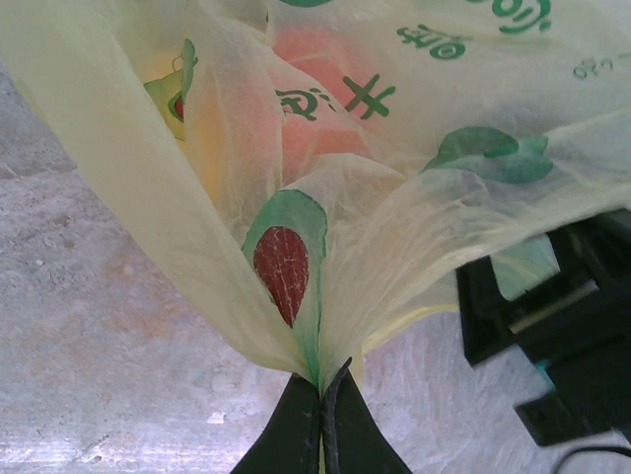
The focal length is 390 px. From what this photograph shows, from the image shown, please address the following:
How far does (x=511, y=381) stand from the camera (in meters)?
0.416

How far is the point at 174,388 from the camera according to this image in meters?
0.243

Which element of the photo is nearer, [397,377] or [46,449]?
[46,449]

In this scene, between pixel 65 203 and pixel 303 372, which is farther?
pixel 65 203

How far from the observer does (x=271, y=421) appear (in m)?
0.063

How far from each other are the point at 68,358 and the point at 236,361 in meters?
0.099

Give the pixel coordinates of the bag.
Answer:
[414,227]

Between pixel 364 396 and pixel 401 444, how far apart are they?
67 millimetres

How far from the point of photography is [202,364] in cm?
25.1

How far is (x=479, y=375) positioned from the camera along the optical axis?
0.390 m

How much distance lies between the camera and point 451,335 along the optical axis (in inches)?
14.44

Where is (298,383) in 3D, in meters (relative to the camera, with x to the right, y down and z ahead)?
(-0.003, 0.028, 0.075)

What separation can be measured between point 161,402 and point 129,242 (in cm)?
10.1

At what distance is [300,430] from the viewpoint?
6.0 centimetres

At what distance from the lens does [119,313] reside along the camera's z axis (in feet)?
0.744

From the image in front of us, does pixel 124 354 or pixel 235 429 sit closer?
pixel 124 354

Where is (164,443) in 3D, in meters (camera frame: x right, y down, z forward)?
(-0.094, 0.128, 0.240)

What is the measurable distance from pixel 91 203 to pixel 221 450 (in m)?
0.179
